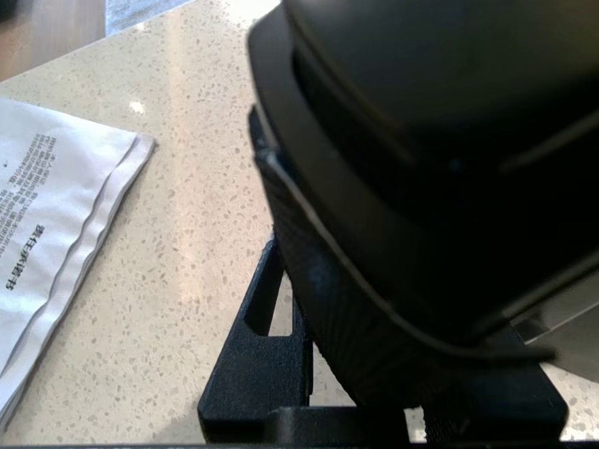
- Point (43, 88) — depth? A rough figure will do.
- 36 cm, roughly.
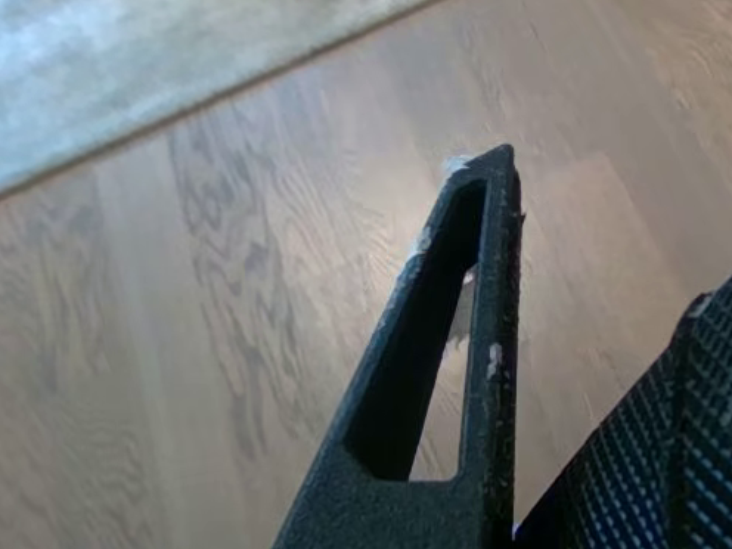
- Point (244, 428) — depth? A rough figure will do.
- 143 cm, roughly.
